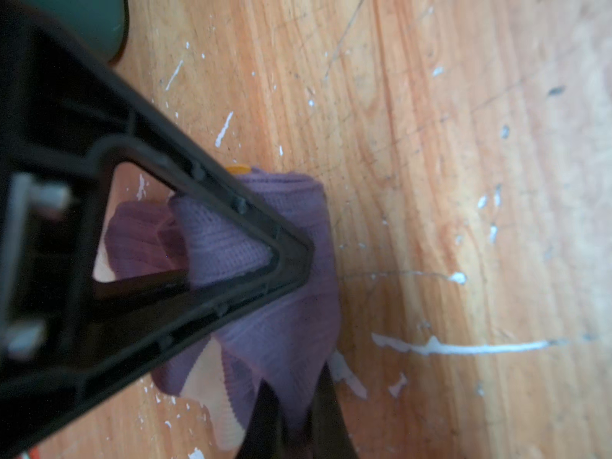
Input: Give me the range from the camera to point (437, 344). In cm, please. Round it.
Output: 9cm
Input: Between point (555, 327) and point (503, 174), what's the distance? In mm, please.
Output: 42mm
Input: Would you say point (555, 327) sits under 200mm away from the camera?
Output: Yes
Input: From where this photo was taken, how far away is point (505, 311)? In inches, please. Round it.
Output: 3in
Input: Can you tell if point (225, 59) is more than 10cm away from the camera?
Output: Yes
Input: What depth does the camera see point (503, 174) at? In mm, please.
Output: 76mm
